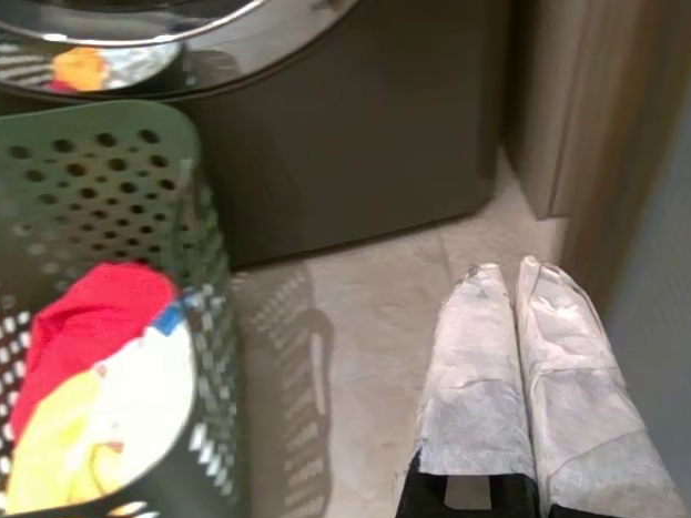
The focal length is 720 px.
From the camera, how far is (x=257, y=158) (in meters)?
0.790

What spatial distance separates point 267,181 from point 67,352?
276 mm

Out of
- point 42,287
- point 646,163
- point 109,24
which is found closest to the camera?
point 646,163

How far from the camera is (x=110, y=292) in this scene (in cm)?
80.7

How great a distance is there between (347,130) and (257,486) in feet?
1.279

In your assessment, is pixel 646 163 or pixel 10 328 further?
pixel 10 328

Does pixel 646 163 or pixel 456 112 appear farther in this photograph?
pixel 456 112

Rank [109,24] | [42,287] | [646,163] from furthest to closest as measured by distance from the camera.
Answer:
[42,287], [109,24], [646,163]

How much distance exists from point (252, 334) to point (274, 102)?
11.40 inches

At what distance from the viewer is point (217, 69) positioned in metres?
0.682

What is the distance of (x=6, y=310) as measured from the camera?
2.608 feet

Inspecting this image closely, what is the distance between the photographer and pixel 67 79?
67.6cm

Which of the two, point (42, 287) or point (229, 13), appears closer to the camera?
point (229, 13)

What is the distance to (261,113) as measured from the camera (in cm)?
74.4

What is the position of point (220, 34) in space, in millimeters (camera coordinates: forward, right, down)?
(653, -105, -191)

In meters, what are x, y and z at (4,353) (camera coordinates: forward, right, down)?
(0.783, -0.344, 0.098)

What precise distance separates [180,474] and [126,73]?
1.176ft

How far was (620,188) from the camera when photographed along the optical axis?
43.8 cm

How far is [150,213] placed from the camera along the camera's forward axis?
2.576 feet

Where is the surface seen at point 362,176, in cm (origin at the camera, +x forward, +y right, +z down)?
(84.2, 2.1, -9.4)

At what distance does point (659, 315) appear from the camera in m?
0.422

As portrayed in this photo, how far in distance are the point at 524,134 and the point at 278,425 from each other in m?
0.463

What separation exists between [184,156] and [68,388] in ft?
0.855
